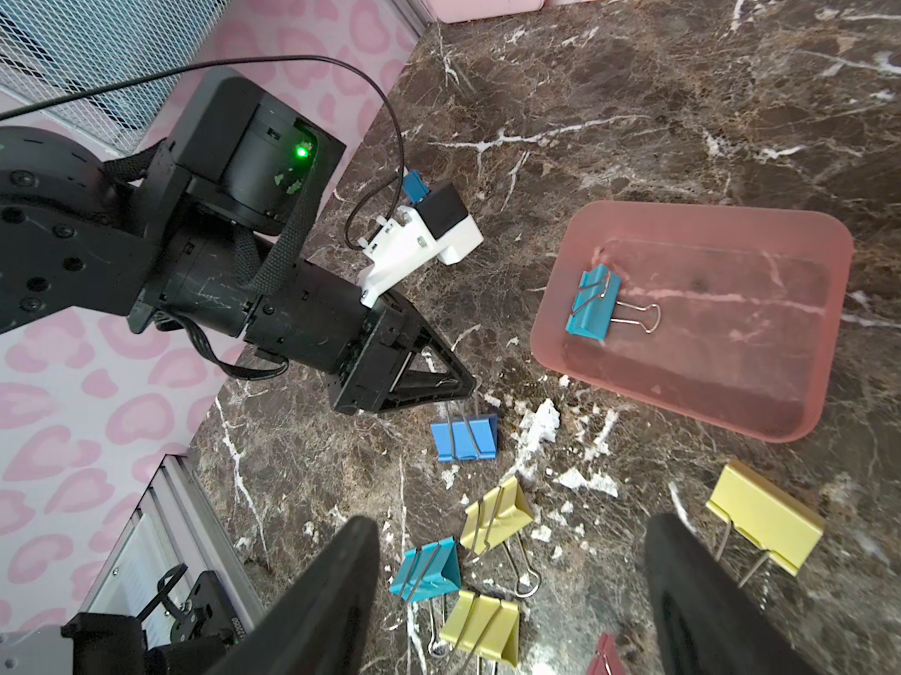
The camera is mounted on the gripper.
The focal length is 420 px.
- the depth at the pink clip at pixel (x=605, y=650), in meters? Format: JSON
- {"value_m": 0.241}
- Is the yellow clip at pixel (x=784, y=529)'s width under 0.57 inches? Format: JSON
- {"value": false}
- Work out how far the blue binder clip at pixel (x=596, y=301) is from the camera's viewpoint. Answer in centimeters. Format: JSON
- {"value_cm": 33.1}
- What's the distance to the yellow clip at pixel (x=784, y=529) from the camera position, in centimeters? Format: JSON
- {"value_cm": 22.5}
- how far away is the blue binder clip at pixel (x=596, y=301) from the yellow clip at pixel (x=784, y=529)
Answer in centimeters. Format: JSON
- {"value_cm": 17.3}
